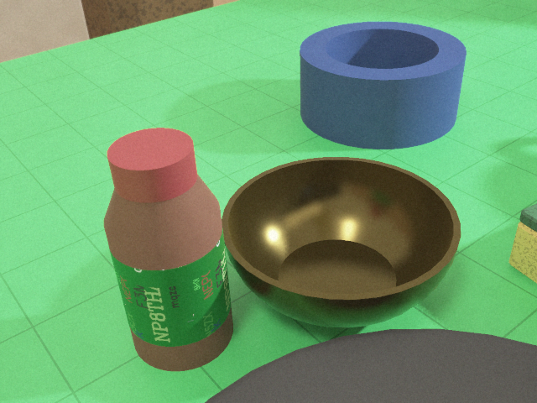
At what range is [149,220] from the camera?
0.200 meters

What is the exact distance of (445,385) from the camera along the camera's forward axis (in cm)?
20.9

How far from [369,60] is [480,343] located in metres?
0.277

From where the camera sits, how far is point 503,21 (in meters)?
0.573

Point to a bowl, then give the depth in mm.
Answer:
(341, 239), 297 mm

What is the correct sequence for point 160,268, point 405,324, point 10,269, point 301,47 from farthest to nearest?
point 301,47, point 10,269, point 405,324, point 160,268

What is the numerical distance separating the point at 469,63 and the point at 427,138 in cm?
14.8

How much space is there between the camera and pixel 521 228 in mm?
266

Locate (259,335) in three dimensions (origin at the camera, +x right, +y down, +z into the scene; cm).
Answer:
(-0.4, 5.8, 25.2)

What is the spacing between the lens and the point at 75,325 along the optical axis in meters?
0.262

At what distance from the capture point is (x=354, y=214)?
0.299m

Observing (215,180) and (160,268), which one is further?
(215,180)

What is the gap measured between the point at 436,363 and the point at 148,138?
0.434 ft

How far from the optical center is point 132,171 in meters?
0.192

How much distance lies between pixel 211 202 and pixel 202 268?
0.024 metres

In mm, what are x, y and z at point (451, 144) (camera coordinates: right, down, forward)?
(119, -37, 379)

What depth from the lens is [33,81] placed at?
19.68 inches

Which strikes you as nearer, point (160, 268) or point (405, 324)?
point (160, 268)
